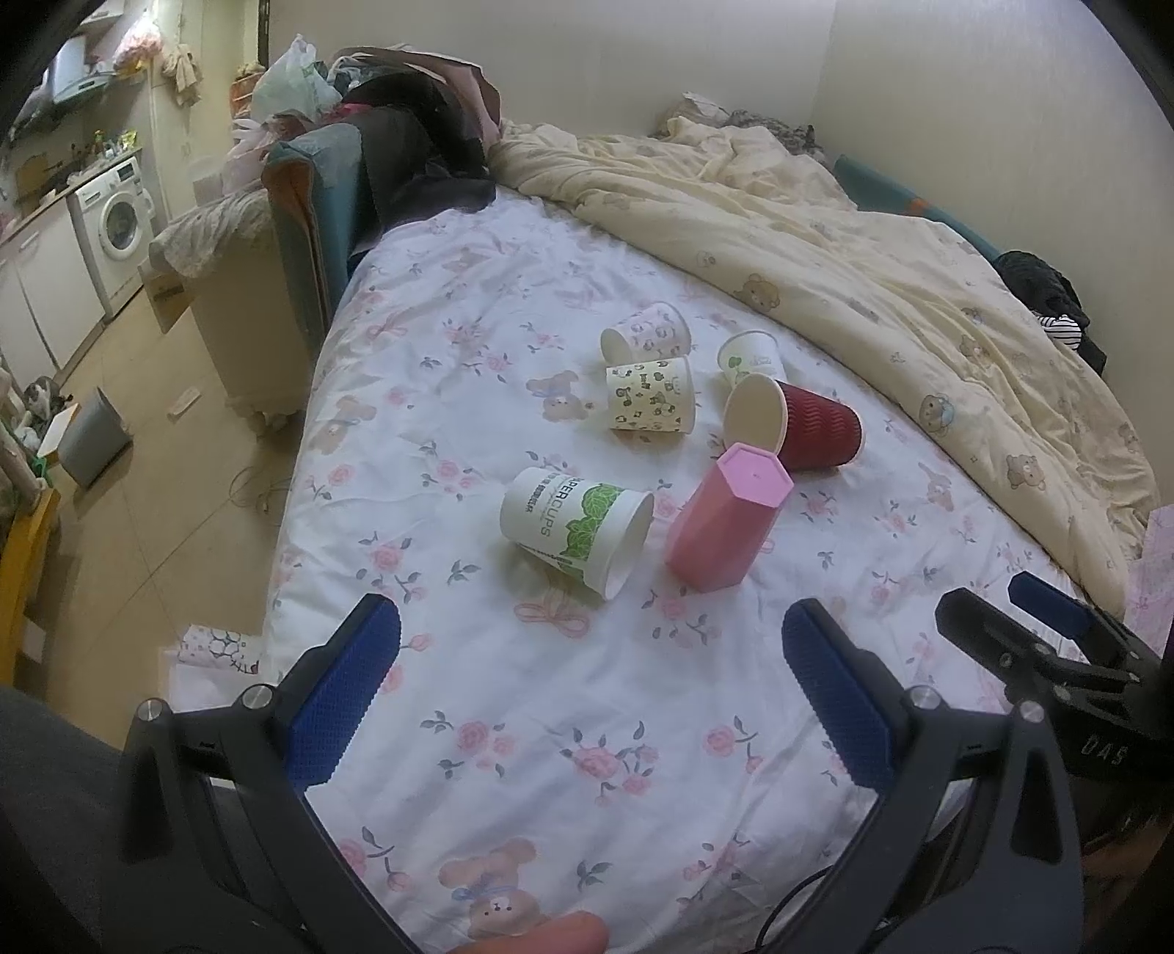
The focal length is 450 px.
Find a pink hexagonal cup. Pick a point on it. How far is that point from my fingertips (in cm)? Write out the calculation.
Where the fingertips would meet: at (588, 588), depth: about 13.1 cm
Pink hexagonal cup: at (719, 531), depth: about 26.9 cm
Forward = object depth - fingertip depth = 26.9 - 13.1 = 13.8 cm
Right of the fingertips: about 8.0 cm
Down from the fingertips: about 0.3 cm
Straight-line distance = sqrt(forward^2 + right^2 + down^2) = sqrt(13.8^2 + 8.0^2 + 0.3^2) = 16.0 cm
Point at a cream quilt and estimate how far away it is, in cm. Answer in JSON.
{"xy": [894, 296], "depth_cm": 59.5}
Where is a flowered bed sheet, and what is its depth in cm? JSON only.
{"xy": [633, 759], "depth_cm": 21.8}
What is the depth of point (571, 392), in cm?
41.7
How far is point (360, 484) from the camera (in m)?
0.298
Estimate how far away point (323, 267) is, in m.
0.432
